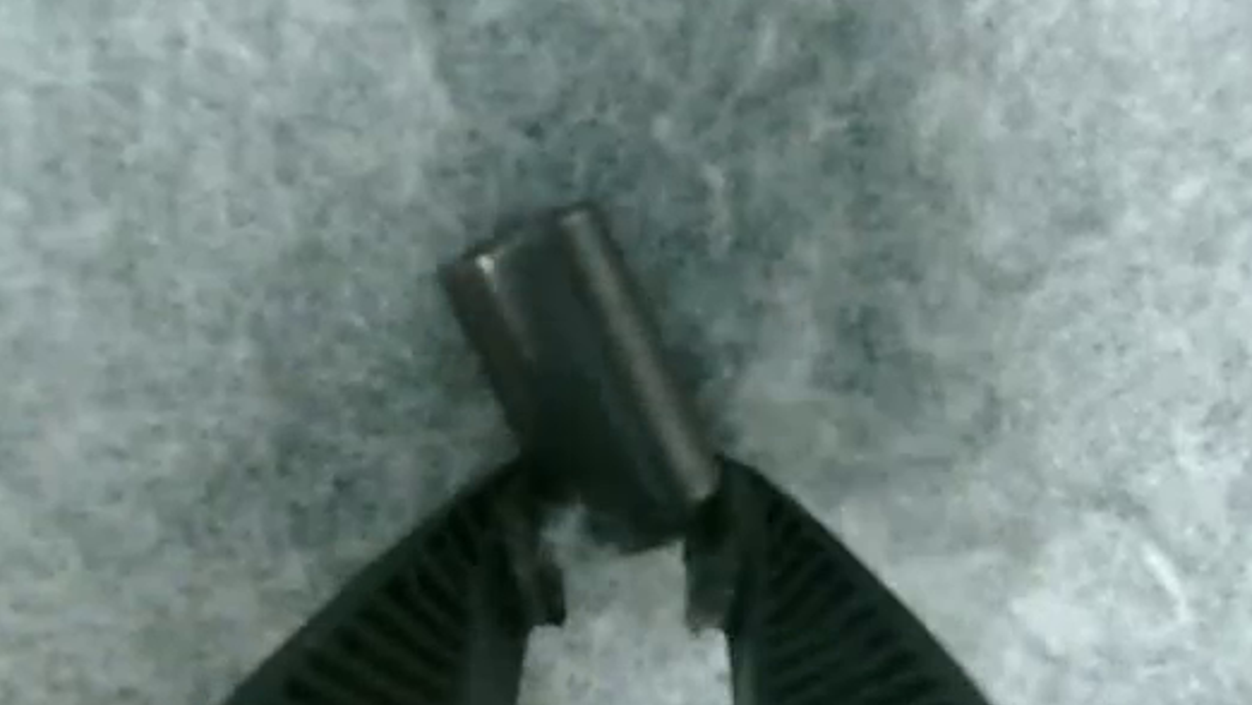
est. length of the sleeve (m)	0.04
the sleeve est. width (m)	0.02
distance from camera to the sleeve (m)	0.12
